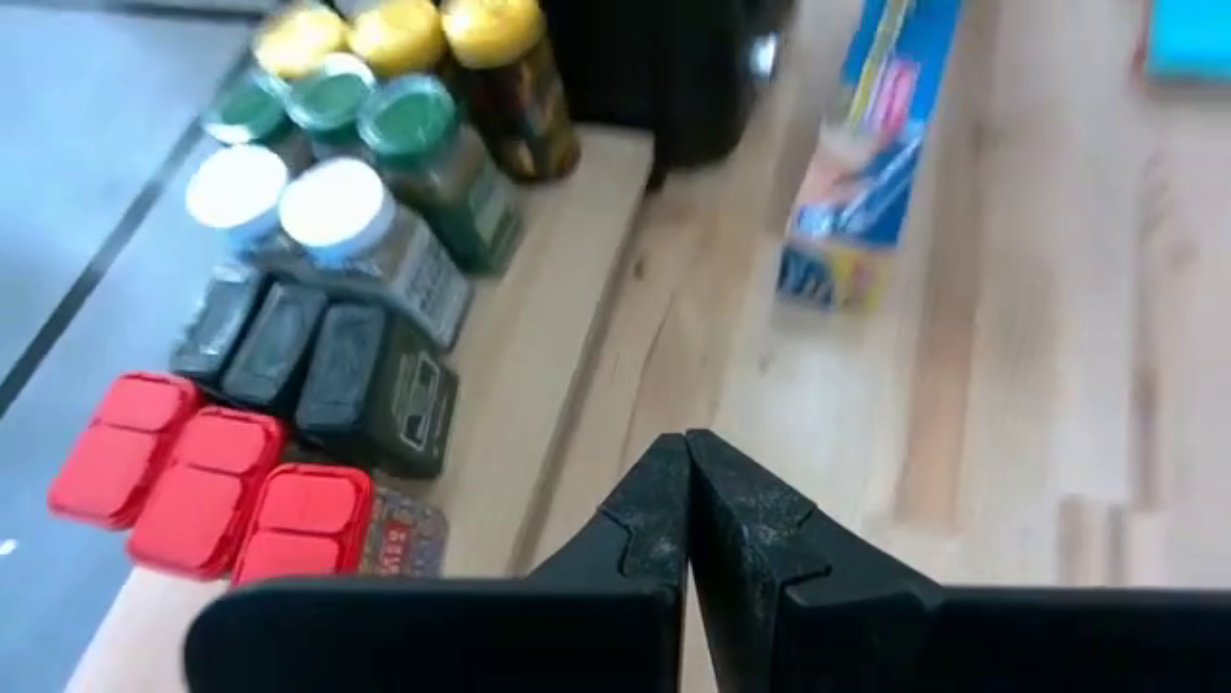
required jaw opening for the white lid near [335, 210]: 4.2 cm.
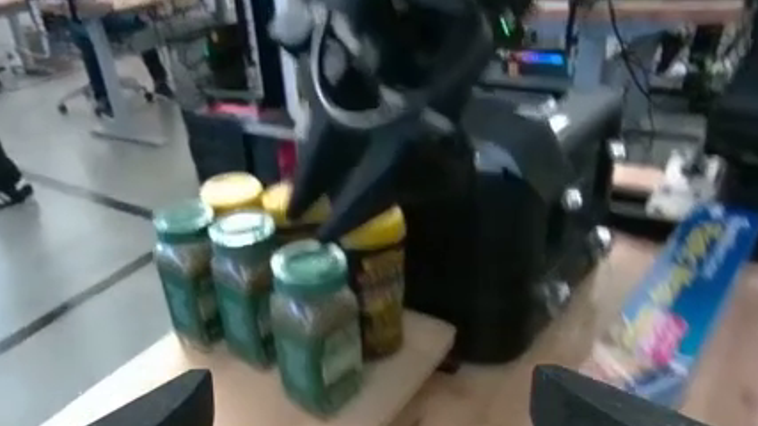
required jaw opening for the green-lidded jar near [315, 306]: 5.5 cm.
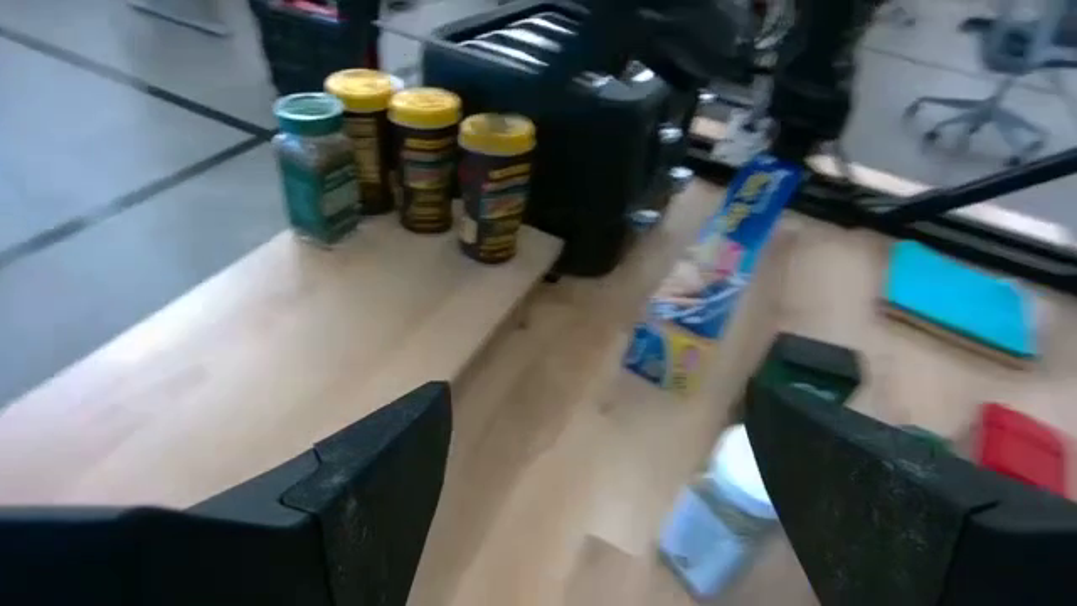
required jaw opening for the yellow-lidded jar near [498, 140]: 5.0 cm.
